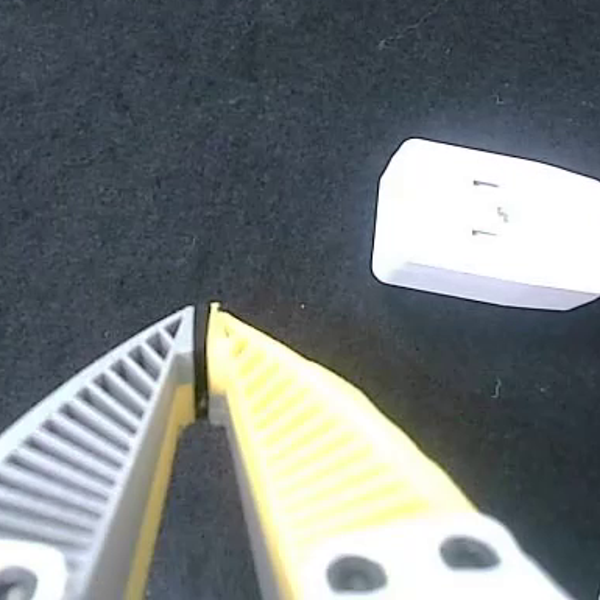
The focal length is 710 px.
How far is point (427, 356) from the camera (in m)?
0.161
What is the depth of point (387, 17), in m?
0.195
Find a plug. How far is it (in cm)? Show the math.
Pixel: (474, 225)
Edges: (494, 302), (521, 160)
Apparent size = sqrt((521 - 494)^2 + (302 - 160)^2) = 145 px
Real size: about 3.2 cm
Depth = focal length * real size / apparent size = 710 * 3.2 / 145 = 15.7 cm
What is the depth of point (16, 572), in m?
0.068
